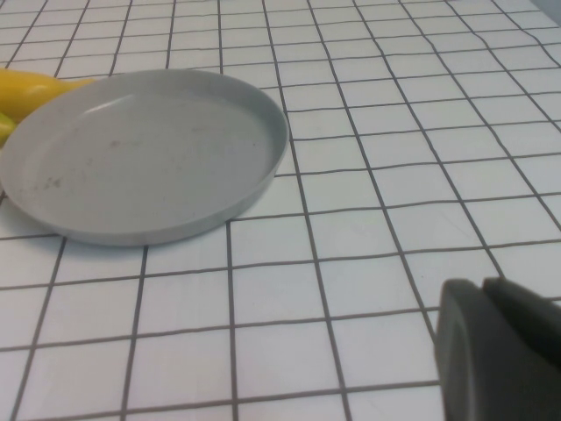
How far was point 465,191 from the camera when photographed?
346 millimetres

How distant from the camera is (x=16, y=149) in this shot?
361 mm

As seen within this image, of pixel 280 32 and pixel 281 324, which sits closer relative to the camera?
pixel 281 324

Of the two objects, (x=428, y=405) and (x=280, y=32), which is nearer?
(x=428, y=405)

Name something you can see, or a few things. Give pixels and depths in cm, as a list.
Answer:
- grey plate (145,157): 37.4 cm

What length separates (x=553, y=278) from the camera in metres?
0.291

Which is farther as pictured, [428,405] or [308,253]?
[308,253]

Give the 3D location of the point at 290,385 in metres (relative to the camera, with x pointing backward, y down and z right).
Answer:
(-0.245, 0.075, 0.005)

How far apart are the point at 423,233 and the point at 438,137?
0.106 metres

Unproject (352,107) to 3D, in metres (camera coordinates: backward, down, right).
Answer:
(-0.425, -0.091, 0.059)

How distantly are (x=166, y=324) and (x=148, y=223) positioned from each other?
0.077 meters

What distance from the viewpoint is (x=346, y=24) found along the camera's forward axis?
54.2cm

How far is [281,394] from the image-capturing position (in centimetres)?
24.2

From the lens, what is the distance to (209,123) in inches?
15.91

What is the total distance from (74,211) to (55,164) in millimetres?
55

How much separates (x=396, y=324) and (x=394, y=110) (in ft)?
0.684

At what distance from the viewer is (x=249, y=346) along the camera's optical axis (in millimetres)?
261

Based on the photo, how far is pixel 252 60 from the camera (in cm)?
48.8
